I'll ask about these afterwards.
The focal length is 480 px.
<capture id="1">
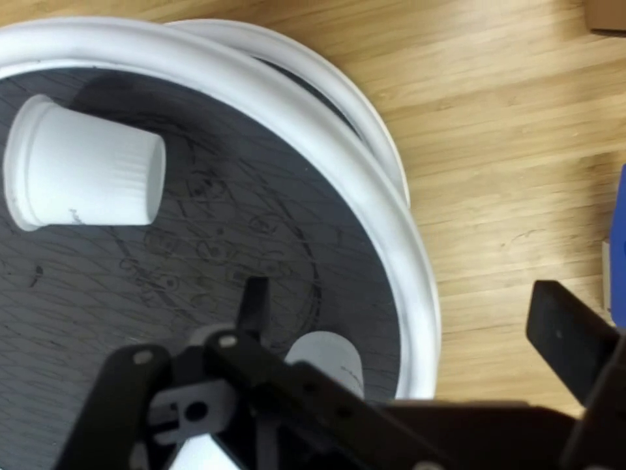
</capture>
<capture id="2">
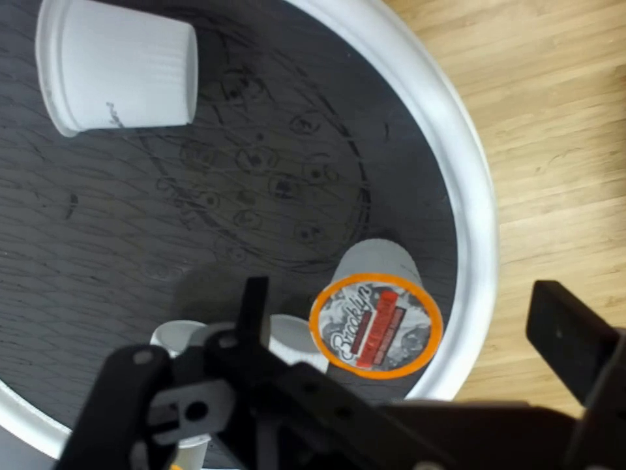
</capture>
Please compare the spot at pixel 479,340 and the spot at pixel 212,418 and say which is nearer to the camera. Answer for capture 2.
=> spot at pixel 212,418
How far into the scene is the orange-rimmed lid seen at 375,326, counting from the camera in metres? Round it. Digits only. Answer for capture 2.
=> 0.18
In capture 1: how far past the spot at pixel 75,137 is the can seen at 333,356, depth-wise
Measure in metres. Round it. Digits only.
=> 0.05
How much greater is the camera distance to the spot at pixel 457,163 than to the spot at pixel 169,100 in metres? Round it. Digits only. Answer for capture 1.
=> 0.17
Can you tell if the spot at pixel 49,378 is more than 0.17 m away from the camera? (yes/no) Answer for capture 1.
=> Yes
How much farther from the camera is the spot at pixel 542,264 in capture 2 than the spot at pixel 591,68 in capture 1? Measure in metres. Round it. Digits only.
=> 0.07
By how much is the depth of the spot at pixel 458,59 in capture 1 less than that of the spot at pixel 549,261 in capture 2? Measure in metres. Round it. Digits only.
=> 0.07
